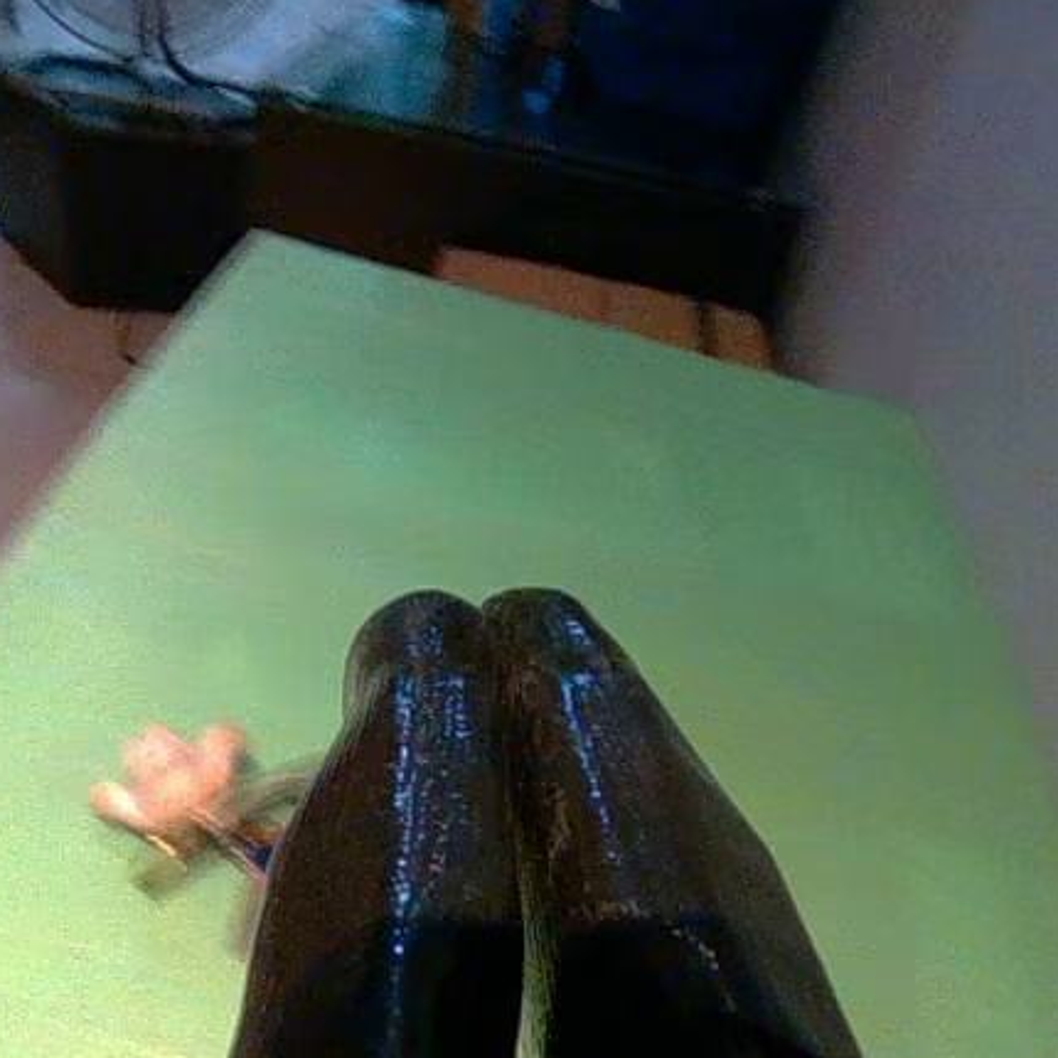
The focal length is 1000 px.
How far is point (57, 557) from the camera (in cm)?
40.6
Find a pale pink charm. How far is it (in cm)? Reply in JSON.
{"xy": [183, 781], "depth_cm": 32.1}
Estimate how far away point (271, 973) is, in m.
0.061
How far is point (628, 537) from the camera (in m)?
0.479
